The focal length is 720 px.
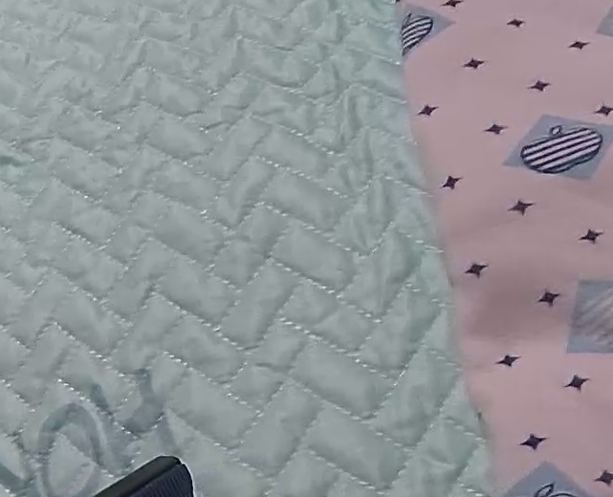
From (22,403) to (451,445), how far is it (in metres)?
0.156

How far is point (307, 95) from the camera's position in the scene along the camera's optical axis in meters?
0.277

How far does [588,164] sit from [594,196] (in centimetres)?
1.1

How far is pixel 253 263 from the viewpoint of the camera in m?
0.249

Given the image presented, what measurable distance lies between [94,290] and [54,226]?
38 millimetres

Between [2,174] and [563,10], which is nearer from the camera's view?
[563,10]

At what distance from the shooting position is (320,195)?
25.5cm

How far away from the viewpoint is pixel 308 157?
0.864 feet

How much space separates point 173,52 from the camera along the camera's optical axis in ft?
1.009

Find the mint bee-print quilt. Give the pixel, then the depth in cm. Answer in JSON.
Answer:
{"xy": [80, 209], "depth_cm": 28.0}

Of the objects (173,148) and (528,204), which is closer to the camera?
(528,204)

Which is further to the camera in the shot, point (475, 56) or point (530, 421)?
point (475, 56)

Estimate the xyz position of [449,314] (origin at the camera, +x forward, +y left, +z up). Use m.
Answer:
(0.223, -0.045, -0.021)

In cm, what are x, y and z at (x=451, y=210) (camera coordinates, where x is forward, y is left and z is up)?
(21.4, -4.4, 1.2)

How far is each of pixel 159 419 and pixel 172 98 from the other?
0.134m

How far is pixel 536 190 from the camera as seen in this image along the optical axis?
0.206 meters

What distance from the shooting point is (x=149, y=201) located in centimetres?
27.3

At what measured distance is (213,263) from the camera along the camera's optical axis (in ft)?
0.831
